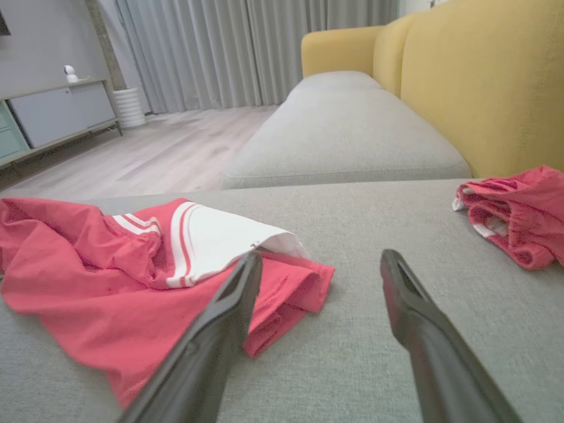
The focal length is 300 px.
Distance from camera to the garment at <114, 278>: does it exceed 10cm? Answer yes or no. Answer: yes
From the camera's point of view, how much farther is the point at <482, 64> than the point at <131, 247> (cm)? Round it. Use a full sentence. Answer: How much farther the point at <482, 64> is than the point at <131, 247> from the camera: 33cm.
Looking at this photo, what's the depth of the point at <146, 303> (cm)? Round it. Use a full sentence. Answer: The point at <146, 303> lies at roughly 21cm from the camera.
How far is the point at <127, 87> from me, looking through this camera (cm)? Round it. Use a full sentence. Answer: The camera is separated from the point at <127, 87> by 348cm.
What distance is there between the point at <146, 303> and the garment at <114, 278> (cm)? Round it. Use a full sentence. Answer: The point at <146, 303> and the garment at <114, 278> sit about 6cm from each other.
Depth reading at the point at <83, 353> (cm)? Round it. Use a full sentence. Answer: Looking through the camera, the point at <83, 353> is about 20cm away.
